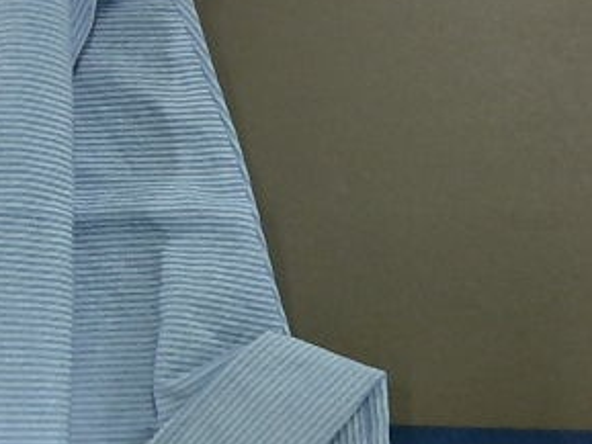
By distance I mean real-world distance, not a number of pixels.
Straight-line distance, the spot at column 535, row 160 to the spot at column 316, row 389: 11.3 cm.
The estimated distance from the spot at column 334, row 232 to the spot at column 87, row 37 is 12.0 cm.
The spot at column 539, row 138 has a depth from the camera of 34.2 cm.
